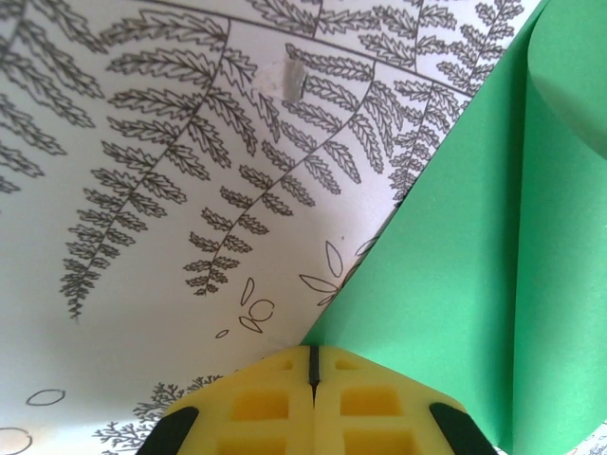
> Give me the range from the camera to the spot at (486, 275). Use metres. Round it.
The camera is 0.10 m from the spot at (486, 275).
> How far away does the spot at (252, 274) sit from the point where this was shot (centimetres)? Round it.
The spot at (252, 274) sits about 8 cm away.
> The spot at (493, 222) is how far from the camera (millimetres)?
Estimated at 88 mm.
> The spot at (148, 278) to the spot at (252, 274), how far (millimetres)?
approx 20 mm
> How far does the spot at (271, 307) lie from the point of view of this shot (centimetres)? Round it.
8 cm from the camera.
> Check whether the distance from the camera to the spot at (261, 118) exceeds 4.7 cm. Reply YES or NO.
YES.
